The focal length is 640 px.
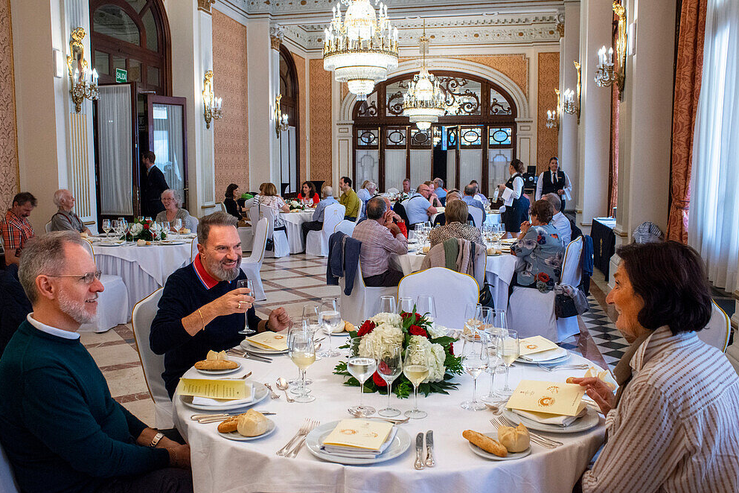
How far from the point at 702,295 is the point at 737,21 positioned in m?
4.53

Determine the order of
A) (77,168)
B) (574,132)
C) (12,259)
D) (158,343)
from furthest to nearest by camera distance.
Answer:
(574,132) > (77,168) > (12,259) > (158,343)

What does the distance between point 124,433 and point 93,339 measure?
4.01 metres

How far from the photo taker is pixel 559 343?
223 inches

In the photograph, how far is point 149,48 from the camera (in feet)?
35.6

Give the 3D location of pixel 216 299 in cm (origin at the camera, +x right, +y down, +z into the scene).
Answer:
(-62, 22, 257)

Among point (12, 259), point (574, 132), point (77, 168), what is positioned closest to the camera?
point (12, 259)

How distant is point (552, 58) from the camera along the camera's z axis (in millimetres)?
17003

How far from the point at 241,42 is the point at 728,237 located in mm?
11206

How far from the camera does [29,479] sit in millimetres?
1846

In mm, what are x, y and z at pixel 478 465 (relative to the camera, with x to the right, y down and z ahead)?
(289, 582, 1695)

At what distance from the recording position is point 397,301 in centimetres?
247

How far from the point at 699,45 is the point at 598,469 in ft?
17.2

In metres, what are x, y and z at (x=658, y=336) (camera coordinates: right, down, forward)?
(0.79, 0.25, 1.76)

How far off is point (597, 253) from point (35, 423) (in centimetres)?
890

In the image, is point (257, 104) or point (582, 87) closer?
point (582, 87)

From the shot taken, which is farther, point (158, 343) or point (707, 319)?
point (158, 343)

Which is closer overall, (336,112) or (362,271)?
(362,271)

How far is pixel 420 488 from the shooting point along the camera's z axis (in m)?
1.66

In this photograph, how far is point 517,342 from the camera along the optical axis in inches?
84.2

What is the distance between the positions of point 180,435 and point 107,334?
3869mm

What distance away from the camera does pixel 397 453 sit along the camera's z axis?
172cm

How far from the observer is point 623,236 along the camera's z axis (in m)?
7.30
